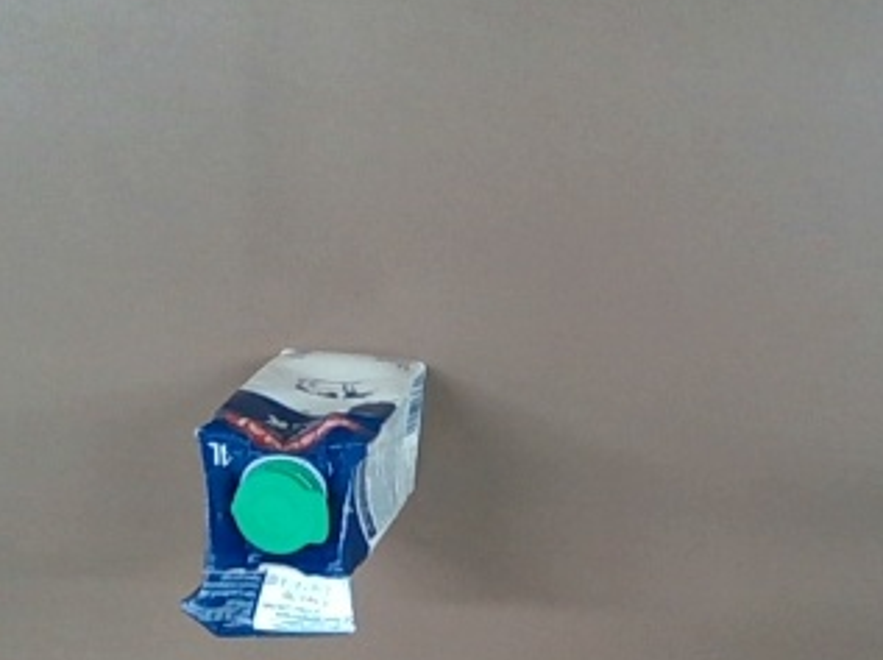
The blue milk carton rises 201 millimetres from the table.
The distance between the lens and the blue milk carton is 369 millimetres.
